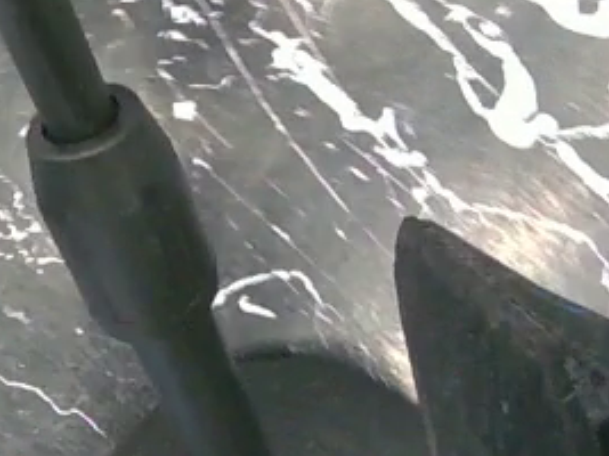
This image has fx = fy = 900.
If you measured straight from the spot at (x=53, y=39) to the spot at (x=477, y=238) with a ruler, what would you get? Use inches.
7.4in
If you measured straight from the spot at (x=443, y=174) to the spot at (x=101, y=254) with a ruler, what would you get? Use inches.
6.4in
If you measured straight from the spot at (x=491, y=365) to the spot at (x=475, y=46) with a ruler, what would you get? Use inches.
7.4in
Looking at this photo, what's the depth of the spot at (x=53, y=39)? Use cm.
11.8cm
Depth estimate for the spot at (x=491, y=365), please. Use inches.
4.3in
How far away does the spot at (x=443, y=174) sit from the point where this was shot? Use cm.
28.2cm
